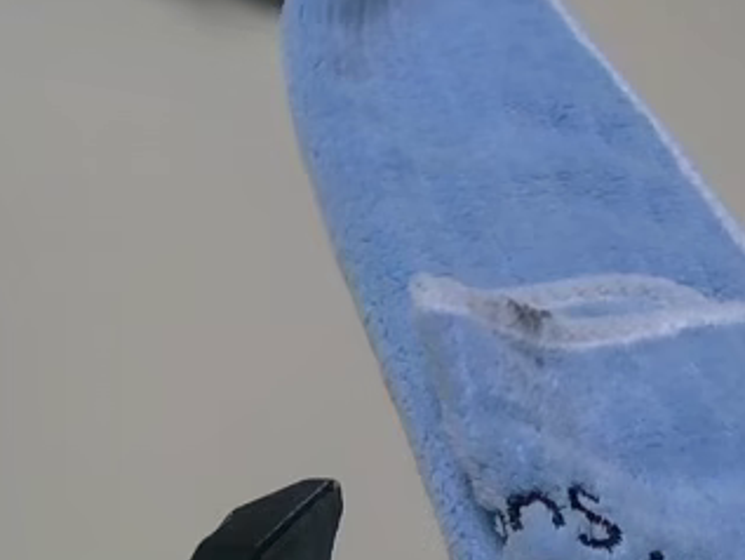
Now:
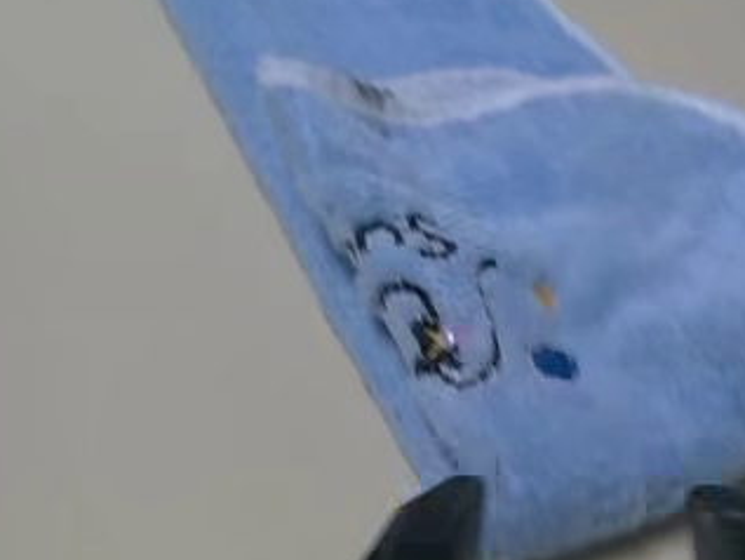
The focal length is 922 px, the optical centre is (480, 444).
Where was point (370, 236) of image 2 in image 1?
[525, 508]
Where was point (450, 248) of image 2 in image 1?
[613, 534]
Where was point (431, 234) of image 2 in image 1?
[593, 514]
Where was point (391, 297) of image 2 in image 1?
out of view
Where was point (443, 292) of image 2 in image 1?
out of view
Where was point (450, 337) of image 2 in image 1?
out of view
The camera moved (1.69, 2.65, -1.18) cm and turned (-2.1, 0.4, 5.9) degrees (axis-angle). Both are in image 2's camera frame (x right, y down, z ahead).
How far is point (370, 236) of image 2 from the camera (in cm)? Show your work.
In image 1: (525, 508)
Lens distortion: small
Without the rotation = (525, 508) rotated by (2.1, -0.4, -5.9) degrees = (523, 470)
Shift in y = 470 - 236 = 234 px
Pixels from centre = 470 - 444 = 26 px
Depth = (focal length * move down - pixels from centre * move ahead) / shift = (922 * 2.65 - 26 * (-1.18)) / 234 = (2443.3 - (-30.68)) / 234 = 2473.98 / 234 = 10.6 cm
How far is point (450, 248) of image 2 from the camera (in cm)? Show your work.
In image 1: (613, 534)
Lens distortion: small
Without the rotation = (613, 534) rotated by (2.1, -0.4, -5.9) degrees = (613, 486)
Shift in y = 486 - 248 = 238 px
Pixels from centre = 486 - 444 = 42 px
Depth = (focal length * move down - pixels from centre * move ahead) / shift = (922 * 2.65 - 42 * (-1.18)) / 238 = (2443.3 - (-49.56)) / 238 = 2492.86 / 238 = 10.5 cm
